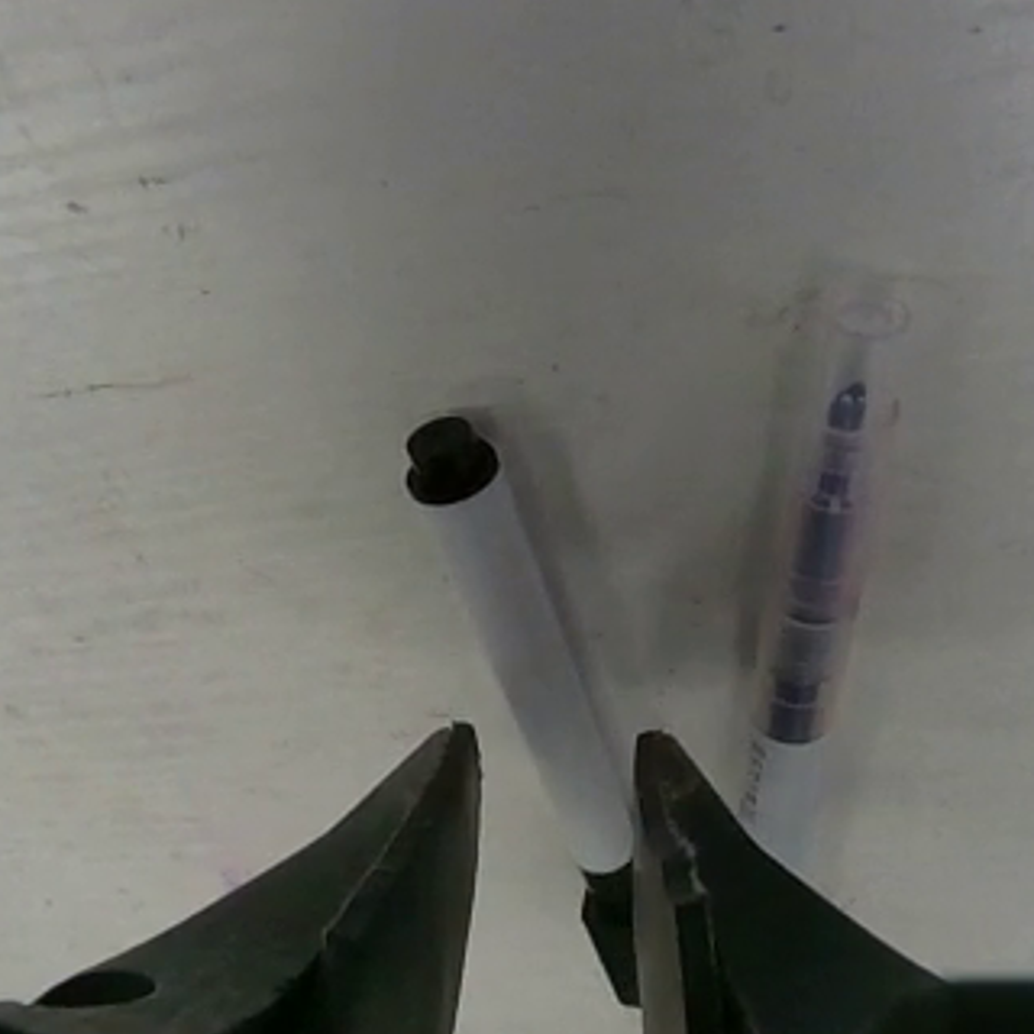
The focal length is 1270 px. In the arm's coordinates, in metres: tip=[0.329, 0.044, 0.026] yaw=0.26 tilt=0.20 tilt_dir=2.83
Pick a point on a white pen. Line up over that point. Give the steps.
White pen: pixel (525, 654)
Going straight down, the gripper lands at: (566, 706)
Offset right in the picture ≈ -0.005 m
Offset up in the picture ≈ 0.009 m
Picture right, in the arm's axes = (cos(yaw), sin(yaw)) = (cos(0.26), sin(0.26)) = (0.966, 0.257)
Picture up, in the arm's axes = (-sin(yaw), cos(yaw)) = (-0.257, 0.966)
Move = offset right × picture right + offset up × picture up = -0.005 × (0.966, 0.257) + 0.009 × (-0.257, 0.966) = (-0.007, 0.007) m
Goal = tip + move = (0.329, 0.044) + (-0.007, 0.007) = (0.322, 0.051) m
Length of the move = √((-0.007)² + 0.007²) = 0.010 m
Lined up before moving (within 0.02 m)? 0.010 < 0.02, so yes
